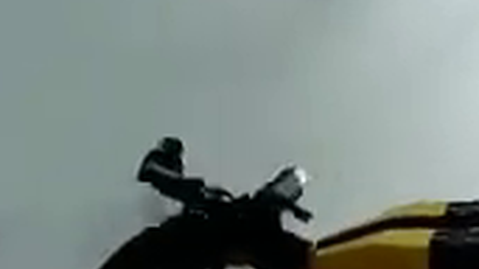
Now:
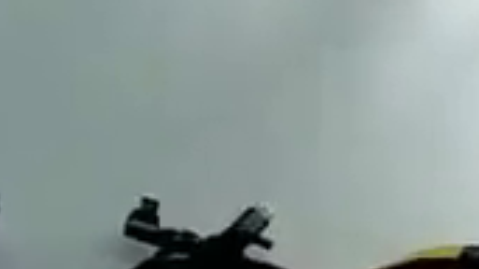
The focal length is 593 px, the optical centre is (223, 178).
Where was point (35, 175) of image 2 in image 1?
[15, 119]
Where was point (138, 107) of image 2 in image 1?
[138, 51]
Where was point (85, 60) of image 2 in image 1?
out of view
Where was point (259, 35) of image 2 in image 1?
out of view
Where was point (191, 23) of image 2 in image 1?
out of view
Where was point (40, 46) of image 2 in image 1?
out of view
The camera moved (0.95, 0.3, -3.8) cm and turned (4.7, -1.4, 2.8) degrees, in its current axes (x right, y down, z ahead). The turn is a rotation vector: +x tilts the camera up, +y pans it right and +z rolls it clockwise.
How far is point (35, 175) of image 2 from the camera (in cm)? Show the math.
In image 1: (15, 119)
Lens distortion: too large to triangulate
Depth ≈ 22.4 cm
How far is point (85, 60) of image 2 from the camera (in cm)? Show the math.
In image 1: out of view, so can't triangulate
Depth ≈ 28.2 cm
